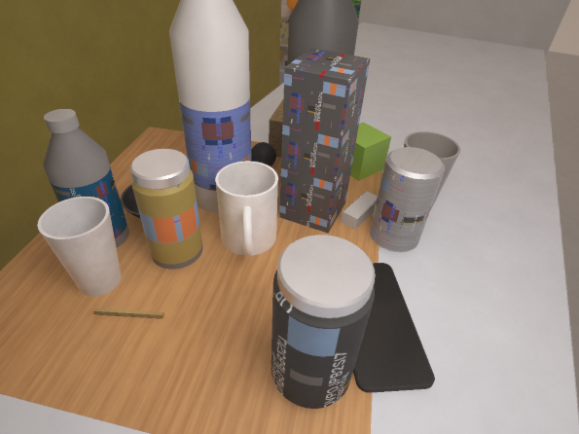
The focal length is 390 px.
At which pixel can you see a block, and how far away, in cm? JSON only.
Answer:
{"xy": [369, 152], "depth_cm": 60.6}

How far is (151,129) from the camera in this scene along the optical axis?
2.400ft

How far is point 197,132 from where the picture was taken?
1.568ft

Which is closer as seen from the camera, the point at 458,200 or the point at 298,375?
the point at 298,375

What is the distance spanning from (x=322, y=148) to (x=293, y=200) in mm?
95

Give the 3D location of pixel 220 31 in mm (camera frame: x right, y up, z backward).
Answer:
(-72, 194, -407)

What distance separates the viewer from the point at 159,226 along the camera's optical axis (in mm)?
422

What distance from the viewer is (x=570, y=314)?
1.508 meters

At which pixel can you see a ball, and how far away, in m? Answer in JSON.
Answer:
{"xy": [264, 154], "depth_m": 0.617}

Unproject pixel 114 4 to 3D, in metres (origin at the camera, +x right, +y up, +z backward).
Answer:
(-0.366, 0.445, -0.810)

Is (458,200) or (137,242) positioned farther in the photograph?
(458,200)

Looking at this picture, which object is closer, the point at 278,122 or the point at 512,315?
the point at 512,315

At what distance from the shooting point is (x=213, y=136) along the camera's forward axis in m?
0.477

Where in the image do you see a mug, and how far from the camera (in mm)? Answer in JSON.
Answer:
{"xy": [247, 206], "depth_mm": 442}

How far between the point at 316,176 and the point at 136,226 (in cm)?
25.3

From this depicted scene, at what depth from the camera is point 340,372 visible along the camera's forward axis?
0.317m

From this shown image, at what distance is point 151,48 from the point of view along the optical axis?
0.941 m

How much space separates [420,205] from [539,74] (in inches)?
33.20

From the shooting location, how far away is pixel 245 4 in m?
1.251

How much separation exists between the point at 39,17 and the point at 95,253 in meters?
0.539
